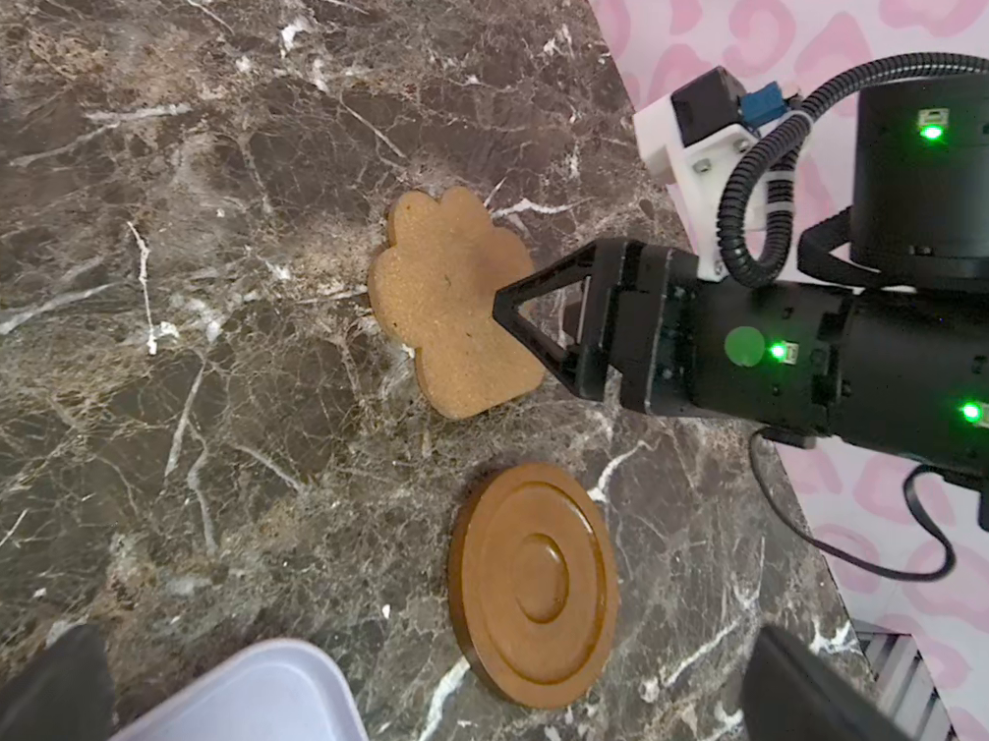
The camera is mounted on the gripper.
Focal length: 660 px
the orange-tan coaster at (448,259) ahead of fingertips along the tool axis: 27.6cm
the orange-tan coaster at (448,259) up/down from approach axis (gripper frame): 6.6cm down
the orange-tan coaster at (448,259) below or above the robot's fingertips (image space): above
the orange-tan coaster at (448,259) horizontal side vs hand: right
